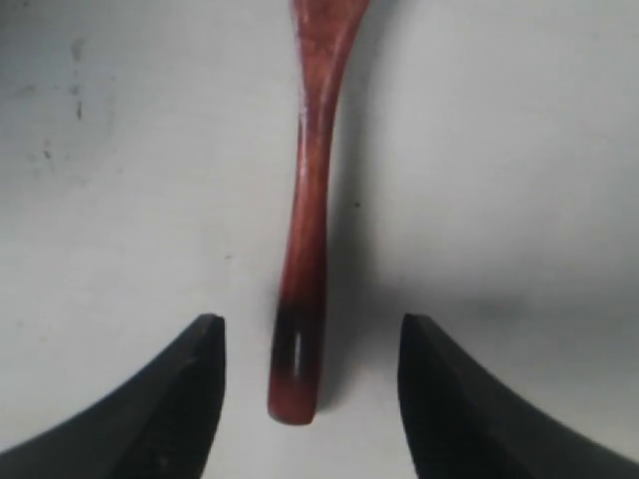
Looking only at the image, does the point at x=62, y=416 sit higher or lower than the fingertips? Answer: Lower.
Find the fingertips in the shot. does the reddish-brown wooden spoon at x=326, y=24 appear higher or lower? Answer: Higher.
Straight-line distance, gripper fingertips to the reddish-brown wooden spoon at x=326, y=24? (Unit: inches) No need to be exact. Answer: Roughly 3 inches.
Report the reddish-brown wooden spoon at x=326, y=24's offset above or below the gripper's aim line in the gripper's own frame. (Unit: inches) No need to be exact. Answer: Up: 3 inches.
